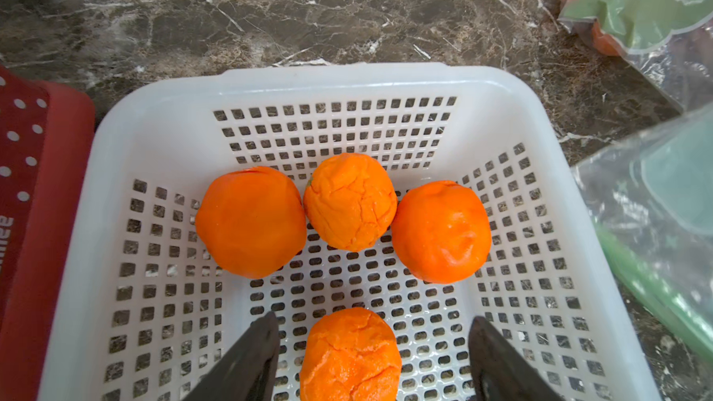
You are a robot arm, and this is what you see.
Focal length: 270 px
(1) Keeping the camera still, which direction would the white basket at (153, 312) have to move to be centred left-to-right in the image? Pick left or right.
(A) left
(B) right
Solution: B
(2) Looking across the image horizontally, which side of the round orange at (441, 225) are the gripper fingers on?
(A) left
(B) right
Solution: A
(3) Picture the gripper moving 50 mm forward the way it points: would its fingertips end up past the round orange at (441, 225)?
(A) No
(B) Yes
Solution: A
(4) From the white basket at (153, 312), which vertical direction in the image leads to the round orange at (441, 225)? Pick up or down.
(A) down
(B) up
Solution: B
